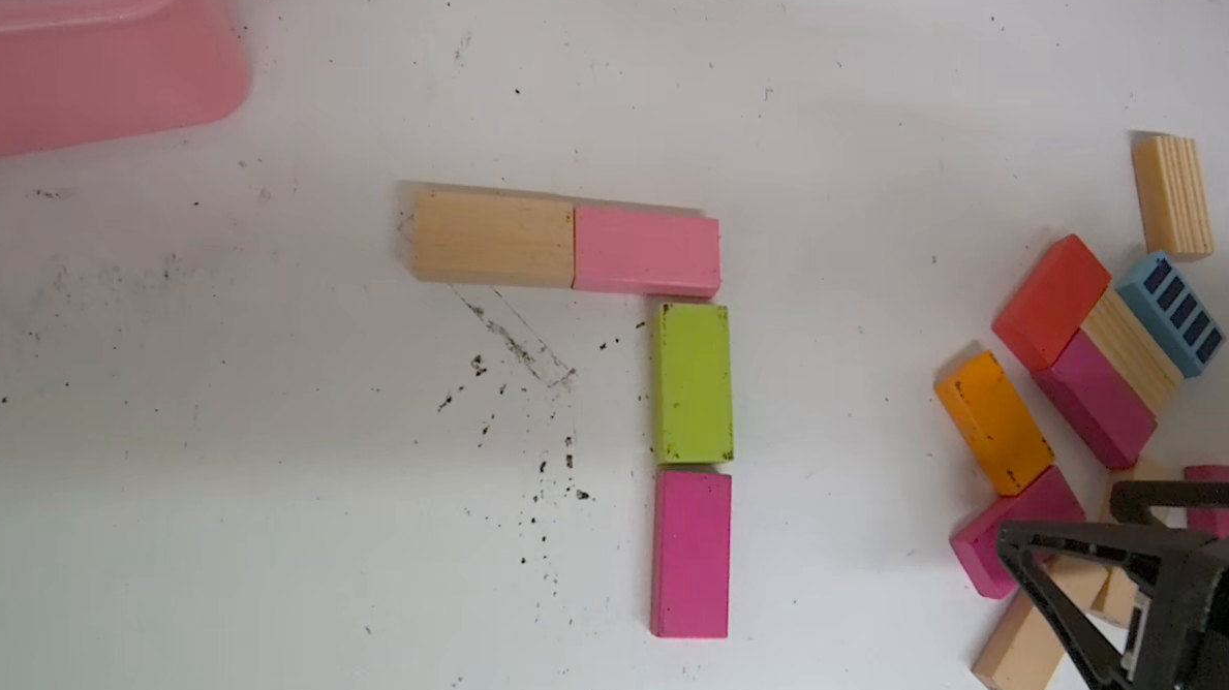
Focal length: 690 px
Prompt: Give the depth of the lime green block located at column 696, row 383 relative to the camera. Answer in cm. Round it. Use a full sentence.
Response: The lime green block located at column 696, row 383 is at a depth of 28 cm.

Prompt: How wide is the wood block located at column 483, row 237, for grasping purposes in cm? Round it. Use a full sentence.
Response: From the image, the width of the wood block located at column 483, row 237 is estimated at 3 cm.

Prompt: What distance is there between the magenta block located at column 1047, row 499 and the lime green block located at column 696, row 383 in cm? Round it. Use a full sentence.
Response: The distance separating the magenta block located at column 1047, row 499 and the lime green block located at column 696, row 383 is roughly 17 cm.

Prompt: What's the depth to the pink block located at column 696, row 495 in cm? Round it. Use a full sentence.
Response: The pink block located at column 696, row 495 sits 27 cm from the camera.

